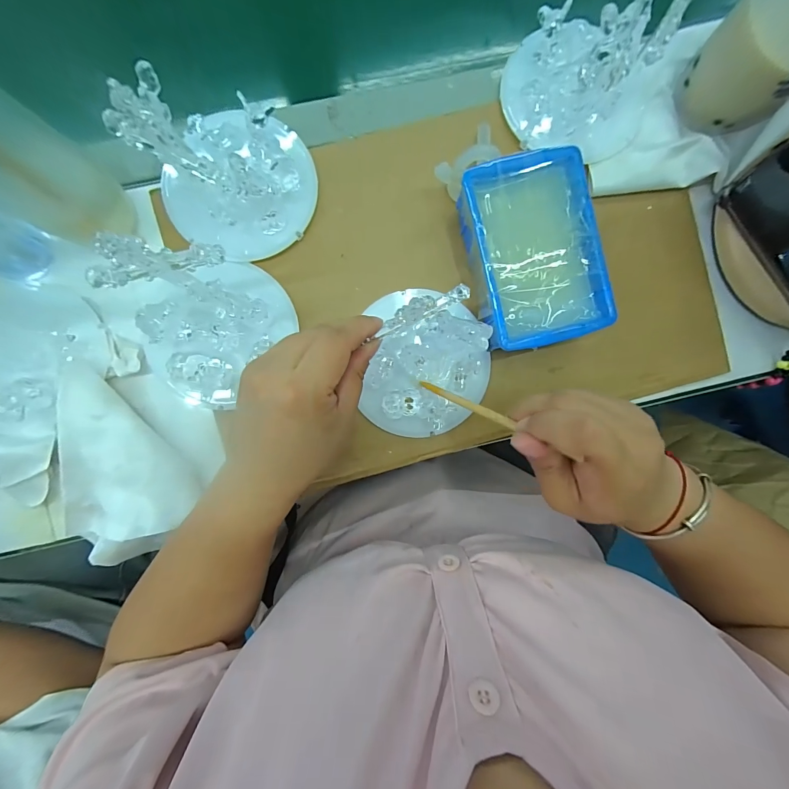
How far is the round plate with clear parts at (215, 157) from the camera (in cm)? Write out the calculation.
Edge pixels: (143, 60), (277, 254)
Actual size ≈ 18.0 cm
Size in the image = √((277 − 143)² + (254 − 60)²) = 236 px
Focal length ≈ 350 px
Distance = focal length × actual size ÷ size in the image = 350 × 18.0 ÷ 236 = 26.7 cm
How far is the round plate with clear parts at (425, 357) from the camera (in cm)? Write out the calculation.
Edge pixels: (425, 289), (425, 438)
Actual size ≈ 13.3 cm
Size in the image = 438 − 289 = 149 px
Distance = focal length × actual size ÷ size in the image = 350 × 13.3 ÷ 149 = 31.2 cm
